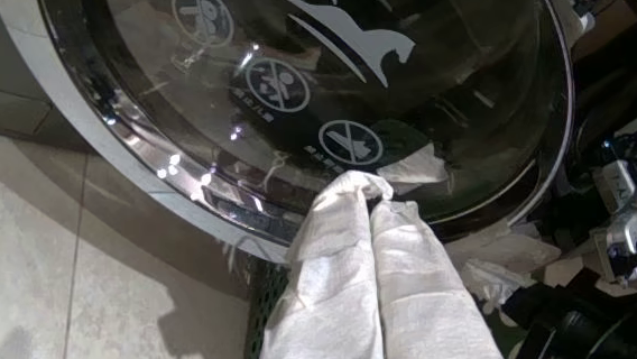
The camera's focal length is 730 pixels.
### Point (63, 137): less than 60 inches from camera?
yes

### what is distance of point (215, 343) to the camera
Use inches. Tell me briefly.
44.1 inches from the camera.

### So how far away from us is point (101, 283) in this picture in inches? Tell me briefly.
41.5 inches.

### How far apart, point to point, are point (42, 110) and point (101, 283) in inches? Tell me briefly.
I'd say 10.4 inches.

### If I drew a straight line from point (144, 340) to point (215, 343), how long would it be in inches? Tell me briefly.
The distance is about 4.6 inches.

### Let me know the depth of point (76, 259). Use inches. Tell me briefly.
It's about 41.2 inches away.

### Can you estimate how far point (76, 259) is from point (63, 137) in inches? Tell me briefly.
Looks like 6.9 inches.

